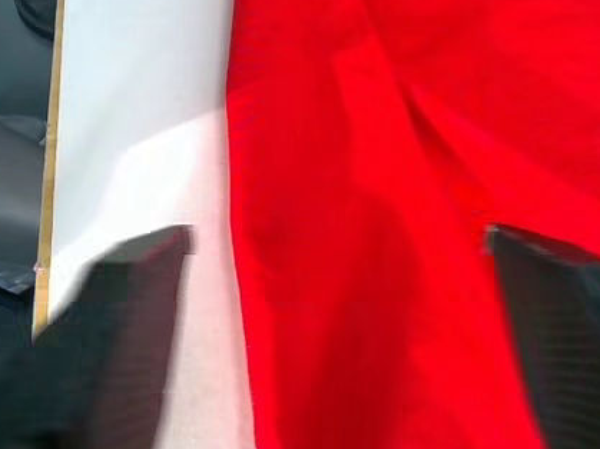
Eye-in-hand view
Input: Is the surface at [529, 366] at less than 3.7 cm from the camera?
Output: no
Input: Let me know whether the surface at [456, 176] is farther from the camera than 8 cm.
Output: yes
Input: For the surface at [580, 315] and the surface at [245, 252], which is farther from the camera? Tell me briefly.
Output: It would be the surface at [245, 252].
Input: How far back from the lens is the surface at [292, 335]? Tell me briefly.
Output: 15.5 cm from the camera.
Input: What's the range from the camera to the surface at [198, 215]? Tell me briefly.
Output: The depth is 17.8 cm.
